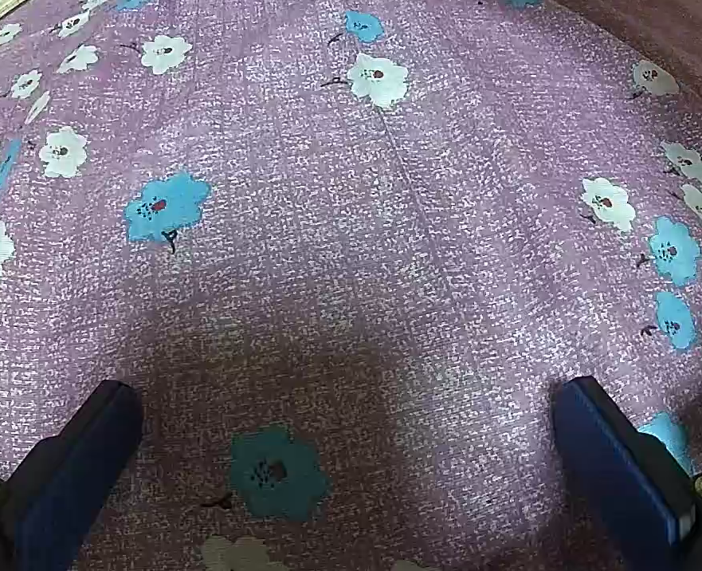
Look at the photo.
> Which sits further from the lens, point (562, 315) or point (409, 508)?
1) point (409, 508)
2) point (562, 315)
2) point (562, 315)
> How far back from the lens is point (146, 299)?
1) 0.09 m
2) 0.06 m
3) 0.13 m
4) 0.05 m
3) 0.13 m
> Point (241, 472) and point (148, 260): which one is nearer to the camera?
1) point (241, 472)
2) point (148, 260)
1) point (241, 472)
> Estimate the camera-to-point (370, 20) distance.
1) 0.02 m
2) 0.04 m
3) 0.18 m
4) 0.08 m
3) 0.18 m
